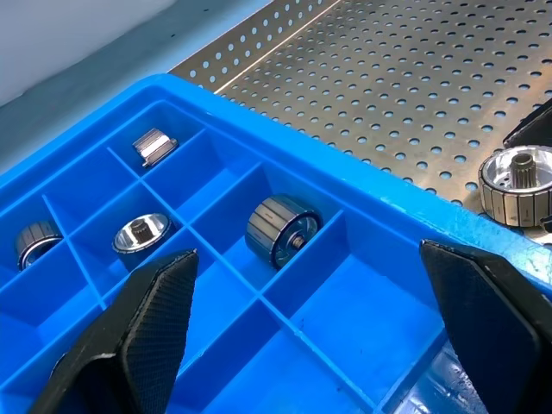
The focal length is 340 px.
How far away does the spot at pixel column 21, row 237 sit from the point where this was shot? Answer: It's 212 millimeters away.
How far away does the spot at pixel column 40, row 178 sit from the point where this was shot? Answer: It's 217 millimeters away.
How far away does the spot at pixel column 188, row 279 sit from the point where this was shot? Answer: It's 96 millimeters away.
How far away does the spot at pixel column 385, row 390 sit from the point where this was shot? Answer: It's 137 millimeters away.
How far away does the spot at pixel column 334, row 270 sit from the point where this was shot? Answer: It's 172 millimeters away.
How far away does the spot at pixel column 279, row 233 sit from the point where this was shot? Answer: It's 157 millimeters away.
